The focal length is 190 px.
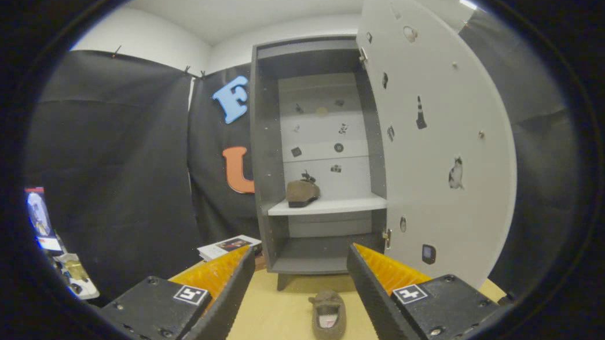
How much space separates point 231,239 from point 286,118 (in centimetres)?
66.1

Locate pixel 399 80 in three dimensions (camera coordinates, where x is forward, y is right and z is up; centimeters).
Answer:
(29.7, 19.0, 20.4)

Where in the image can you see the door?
(436,137)

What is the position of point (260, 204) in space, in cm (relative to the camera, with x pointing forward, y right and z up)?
(48.5, -11.2, -10.6)

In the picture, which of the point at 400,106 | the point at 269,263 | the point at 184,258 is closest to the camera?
the point at 400,106

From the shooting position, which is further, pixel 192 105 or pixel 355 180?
pixel 192 105

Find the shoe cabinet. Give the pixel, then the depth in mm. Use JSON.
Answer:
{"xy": [268, 155], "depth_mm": 598}

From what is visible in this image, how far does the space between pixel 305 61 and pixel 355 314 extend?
0.956m

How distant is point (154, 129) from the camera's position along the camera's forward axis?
2.975 ft

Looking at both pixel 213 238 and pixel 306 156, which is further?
pixel 213 238

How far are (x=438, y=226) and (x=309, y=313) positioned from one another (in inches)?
17.48

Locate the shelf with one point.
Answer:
(338, 204)

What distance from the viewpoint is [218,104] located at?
1.162 metres

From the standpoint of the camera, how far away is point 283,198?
730mm

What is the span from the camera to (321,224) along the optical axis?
0.730 metres

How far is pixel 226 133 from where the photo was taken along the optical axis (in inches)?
44.81

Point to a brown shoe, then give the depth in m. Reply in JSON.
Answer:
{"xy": [328, 315], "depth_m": 0.319}

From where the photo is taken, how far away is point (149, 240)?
29.49 inches

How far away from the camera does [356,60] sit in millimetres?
580

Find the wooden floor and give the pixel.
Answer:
(274,322)

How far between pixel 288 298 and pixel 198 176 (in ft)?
3.329

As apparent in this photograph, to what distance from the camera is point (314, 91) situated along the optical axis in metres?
0.774
